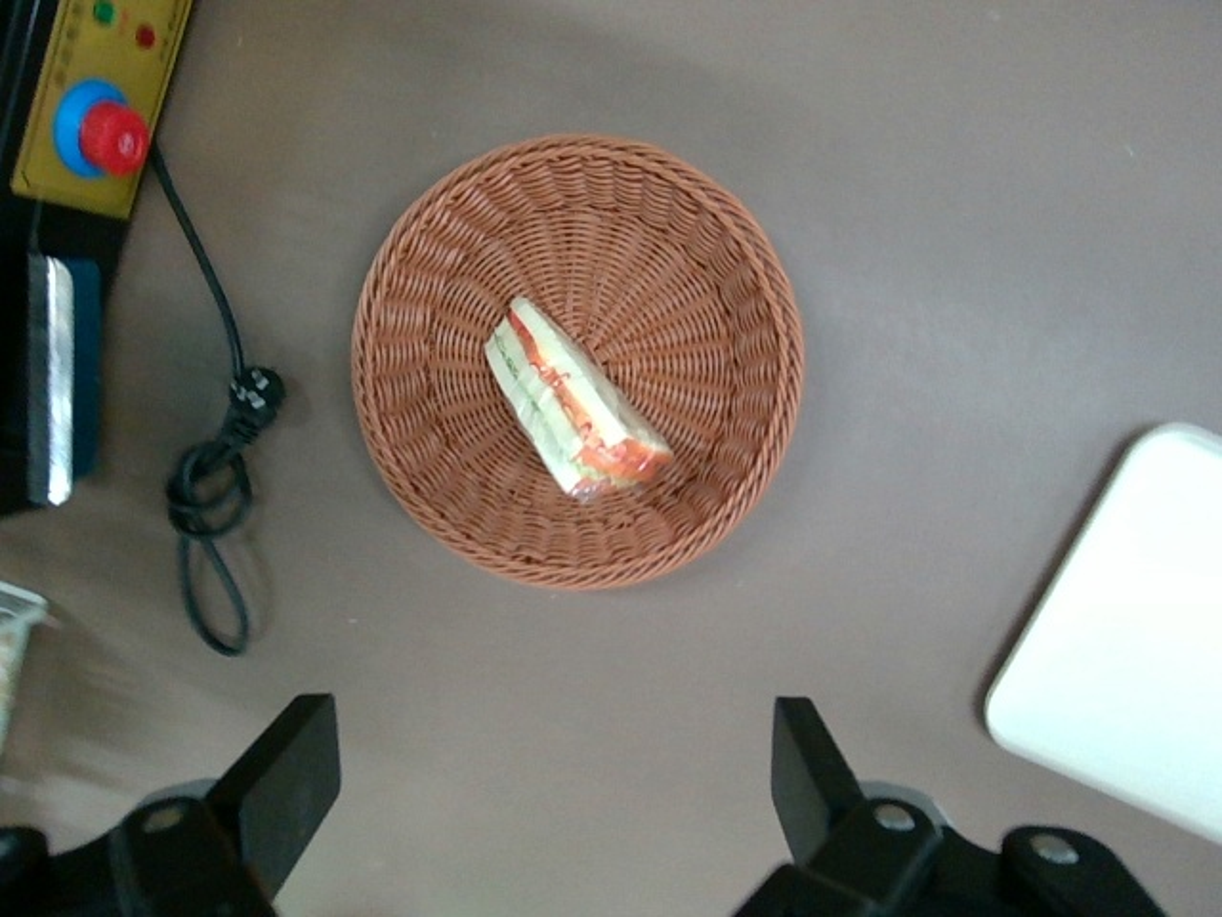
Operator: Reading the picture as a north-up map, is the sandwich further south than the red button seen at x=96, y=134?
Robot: yes
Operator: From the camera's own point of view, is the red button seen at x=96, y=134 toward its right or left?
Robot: left
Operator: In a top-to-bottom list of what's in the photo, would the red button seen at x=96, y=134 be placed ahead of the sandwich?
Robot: yes
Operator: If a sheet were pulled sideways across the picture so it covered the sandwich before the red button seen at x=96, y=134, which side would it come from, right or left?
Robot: right
